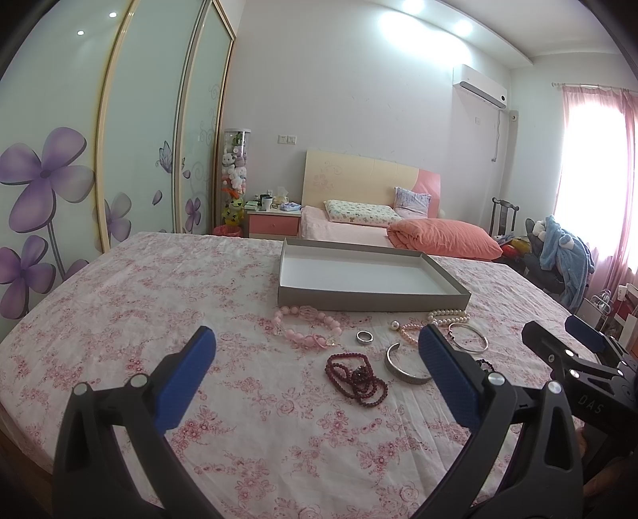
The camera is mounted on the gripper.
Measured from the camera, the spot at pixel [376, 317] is 34 cm away.
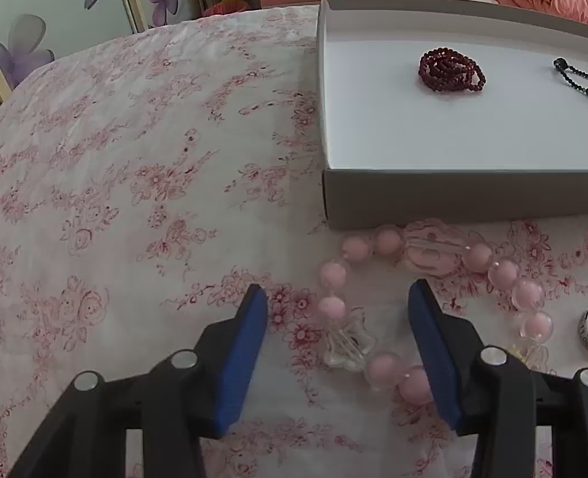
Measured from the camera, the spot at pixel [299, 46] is 25 cm away.
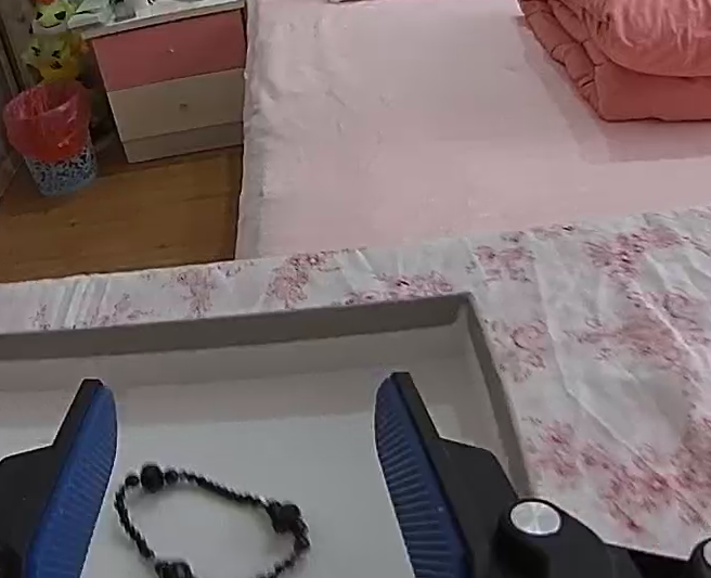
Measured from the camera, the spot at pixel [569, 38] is 119 cm away.
